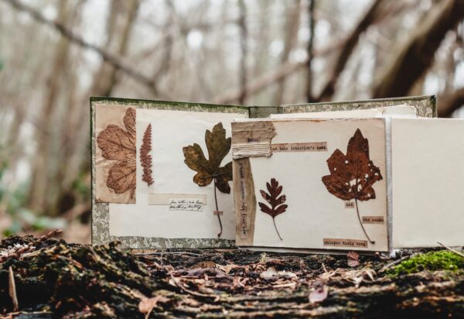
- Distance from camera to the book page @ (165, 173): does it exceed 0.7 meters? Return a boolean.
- True
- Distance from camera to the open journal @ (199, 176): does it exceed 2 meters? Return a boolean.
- False
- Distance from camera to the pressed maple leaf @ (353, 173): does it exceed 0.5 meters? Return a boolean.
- True
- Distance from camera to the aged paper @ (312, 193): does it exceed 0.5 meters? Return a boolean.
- True
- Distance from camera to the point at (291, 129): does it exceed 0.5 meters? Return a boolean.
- True
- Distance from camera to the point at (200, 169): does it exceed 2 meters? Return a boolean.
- False
